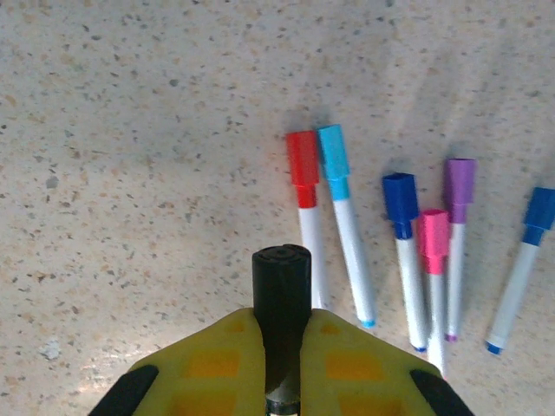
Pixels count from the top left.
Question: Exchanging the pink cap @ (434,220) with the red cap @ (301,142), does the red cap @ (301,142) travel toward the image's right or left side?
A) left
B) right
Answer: B)

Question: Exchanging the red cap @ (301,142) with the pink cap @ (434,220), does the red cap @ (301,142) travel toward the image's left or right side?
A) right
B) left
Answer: A)

